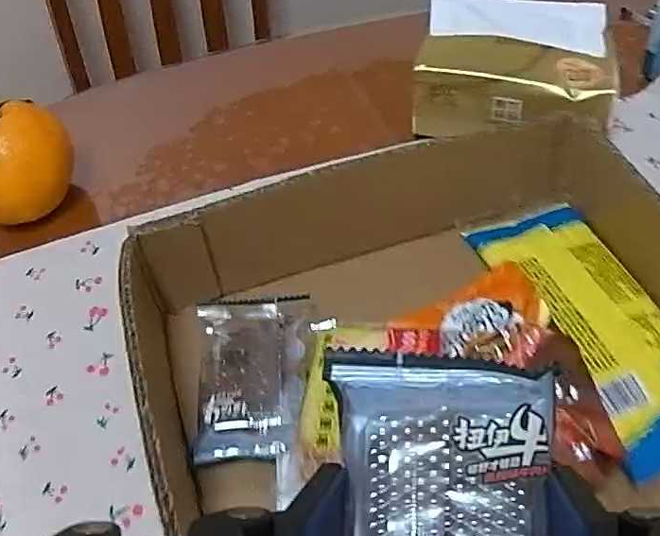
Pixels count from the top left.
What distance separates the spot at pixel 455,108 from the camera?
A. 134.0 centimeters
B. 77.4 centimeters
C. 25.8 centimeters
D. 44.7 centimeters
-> D
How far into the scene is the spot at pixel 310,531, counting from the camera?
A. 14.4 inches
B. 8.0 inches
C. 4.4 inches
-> C
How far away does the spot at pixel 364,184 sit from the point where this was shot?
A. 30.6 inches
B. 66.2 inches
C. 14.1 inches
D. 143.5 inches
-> C
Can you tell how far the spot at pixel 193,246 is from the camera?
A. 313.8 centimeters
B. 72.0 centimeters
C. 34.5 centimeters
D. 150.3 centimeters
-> C
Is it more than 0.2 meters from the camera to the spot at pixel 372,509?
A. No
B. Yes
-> A
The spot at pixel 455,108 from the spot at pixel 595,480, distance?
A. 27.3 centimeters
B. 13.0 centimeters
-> A
